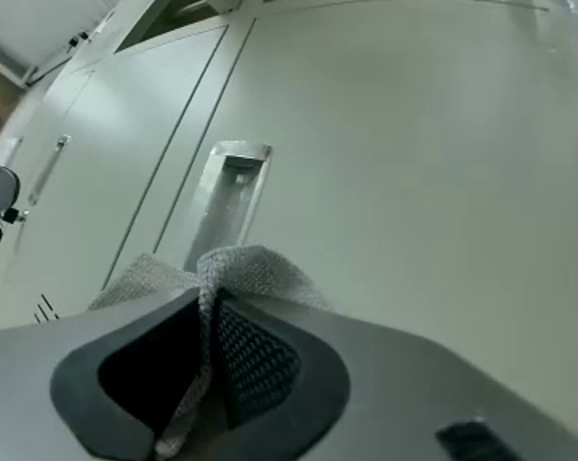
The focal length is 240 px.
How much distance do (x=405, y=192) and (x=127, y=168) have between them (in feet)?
0.644

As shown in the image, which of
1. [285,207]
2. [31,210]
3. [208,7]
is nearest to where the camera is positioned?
[285,207]

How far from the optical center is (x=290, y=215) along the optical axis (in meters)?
0.126

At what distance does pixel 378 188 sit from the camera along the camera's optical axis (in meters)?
0.119

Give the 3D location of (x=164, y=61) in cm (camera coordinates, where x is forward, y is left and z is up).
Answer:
(19.7, 12.9, 18.3)

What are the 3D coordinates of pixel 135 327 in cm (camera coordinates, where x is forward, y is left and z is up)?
(7.1, 4.8, -3.6)

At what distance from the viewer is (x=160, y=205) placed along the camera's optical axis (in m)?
0.147

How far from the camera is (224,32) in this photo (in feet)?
0.598

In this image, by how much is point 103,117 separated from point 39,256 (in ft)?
0.576

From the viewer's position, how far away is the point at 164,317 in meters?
0.082

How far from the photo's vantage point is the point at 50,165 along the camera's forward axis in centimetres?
21.2

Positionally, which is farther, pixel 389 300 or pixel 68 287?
pixel 68 287

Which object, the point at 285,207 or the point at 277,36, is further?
the point at 277,36

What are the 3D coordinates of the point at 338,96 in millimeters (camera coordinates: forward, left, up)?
(135, -34, 77)

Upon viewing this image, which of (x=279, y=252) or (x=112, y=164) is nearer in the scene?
(x=279, y=252)

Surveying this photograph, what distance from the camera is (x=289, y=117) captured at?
5.50 inches

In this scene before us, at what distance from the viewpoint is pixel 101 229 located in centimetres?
15.5

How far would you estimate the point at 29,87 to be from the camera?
7.045 ft

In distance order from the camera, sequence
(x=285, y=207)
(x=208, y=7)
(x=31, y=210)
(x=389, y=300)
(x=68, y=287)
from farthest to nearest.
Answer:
(x=208, y=7) → (x=31, y=210) → (x=68, y=287) → (x=285, y=207) → (x=389, y=300)

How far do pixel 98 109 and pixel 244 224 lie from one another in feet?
0.866

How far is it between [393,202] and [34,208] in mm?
365

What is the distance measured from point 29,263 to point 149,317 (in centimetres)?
23.7

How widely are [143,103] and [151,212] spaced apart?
12.9 cm
